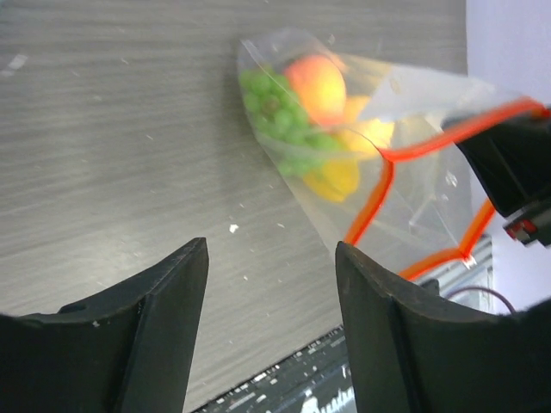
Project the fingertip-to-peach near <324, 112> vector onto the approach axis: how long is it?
212 mm.
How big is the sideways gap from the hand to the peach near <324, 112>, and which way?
Right: 50 mm.
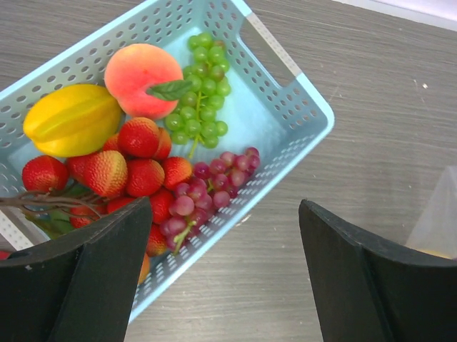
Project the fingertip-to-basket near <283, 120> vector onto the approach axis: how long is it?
192 mm.
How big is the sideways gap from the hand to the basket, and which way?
Right: 70 mm.
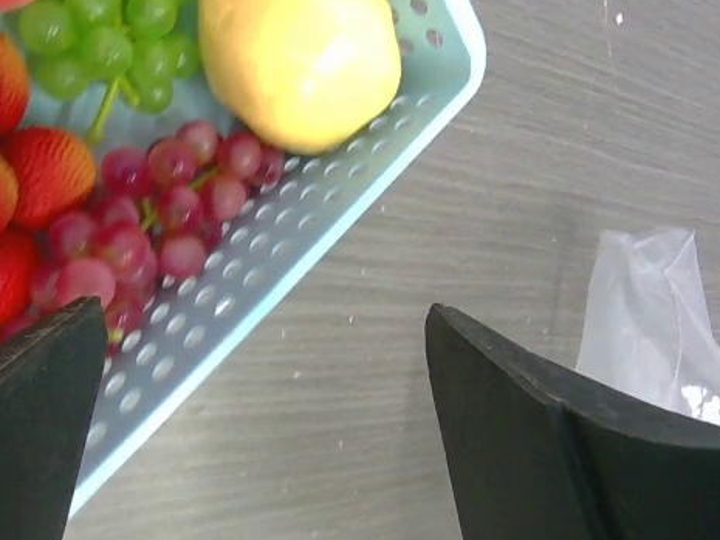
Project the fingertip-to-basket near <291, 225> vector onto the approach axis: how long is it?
68 mm.
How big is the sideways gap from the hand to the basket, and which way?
Right: 9 mm.
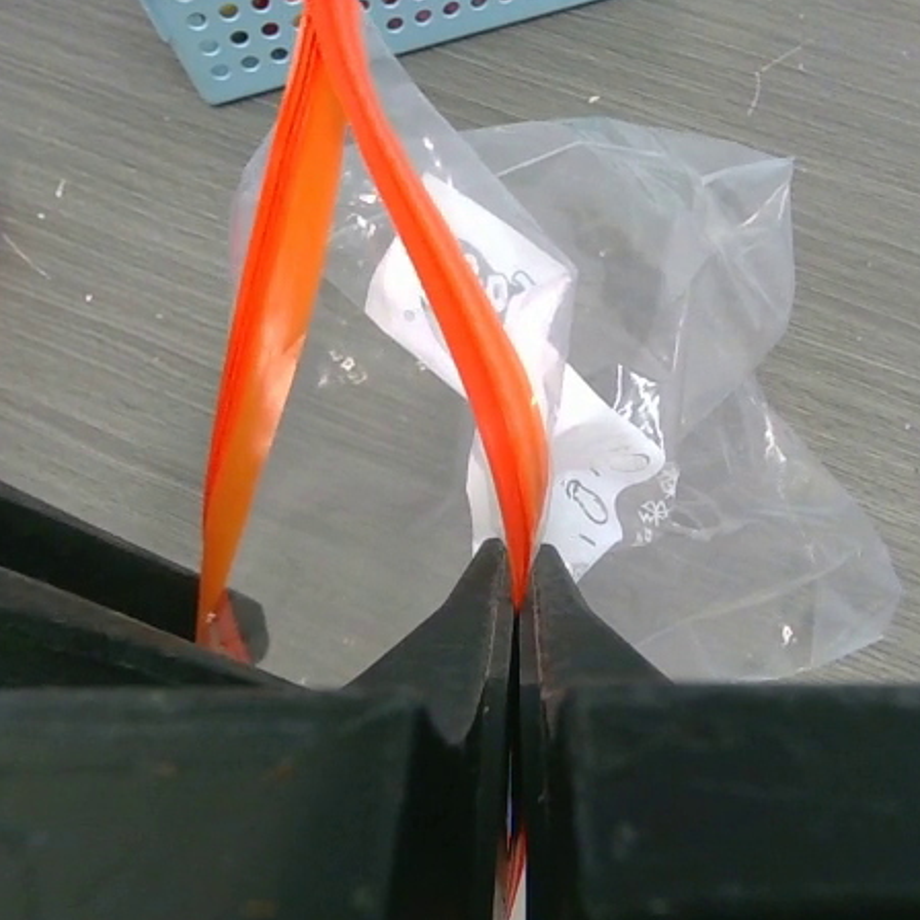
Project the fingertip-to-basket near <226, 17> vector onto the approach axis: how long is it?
305 mm.
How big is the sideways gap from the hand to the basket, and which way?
Left: 135 mm.
